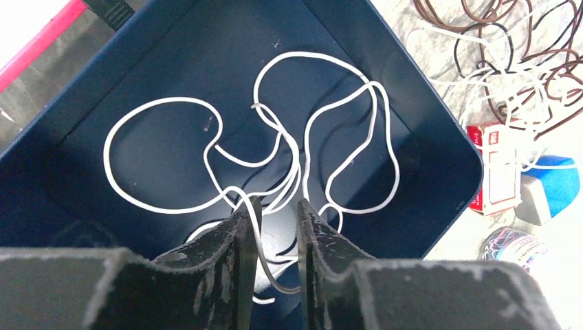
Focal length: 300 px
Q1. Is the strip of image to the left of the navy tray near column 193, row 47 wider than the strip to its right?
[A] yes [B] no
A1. [B]

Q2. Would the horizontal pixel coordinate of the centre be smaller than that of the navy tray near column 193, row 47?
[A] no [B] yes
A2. [A]

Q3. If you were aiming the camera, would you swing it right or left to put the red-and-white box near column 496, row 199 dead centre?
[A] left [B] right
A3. [B]

